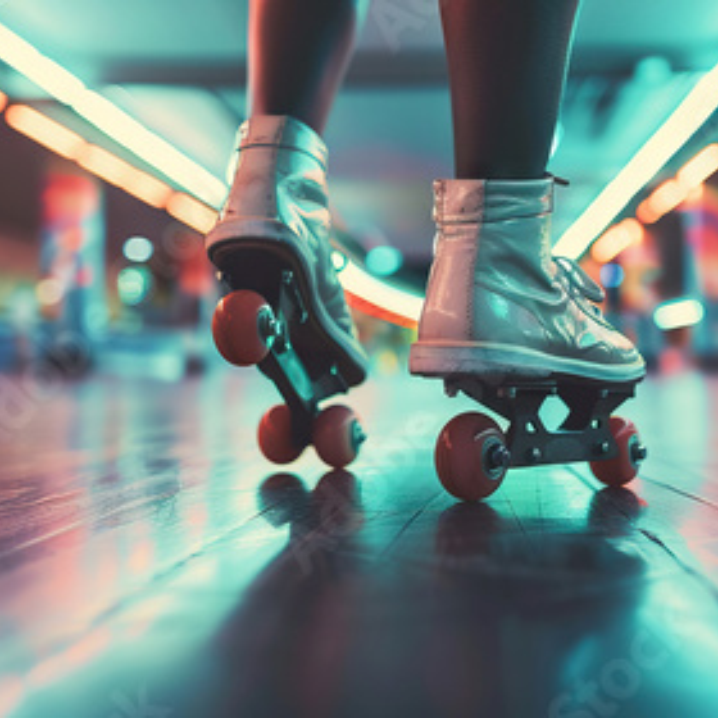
### is the skate wheel at pixel (473,457) closer than 30 cm to the camera
Answer in JSON.
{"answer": false}

### Is the gap between the camera and the boot cuff at pixel (491,201) smaller than 50 cm? Answer in JSON.
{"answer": false}

### What's nearer the camera in this picture, point (467,65) or point (265,111)? Answer in JSON.
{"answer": "point (467,65)"}

### What's the 3D distance the skate wheel at pixel (473,457) to the boot cuff at pixel (491,201)? [centimetres] Answer in JSON.
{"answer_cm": 18.5}

### please estimate depth for point (503,116)
[centimetres] Answer in JSON.
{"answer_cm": 61.7}

### Please report the distance between the lens and point (265,206). [centimetres] Answer in JSON.
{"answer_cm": 67.4}

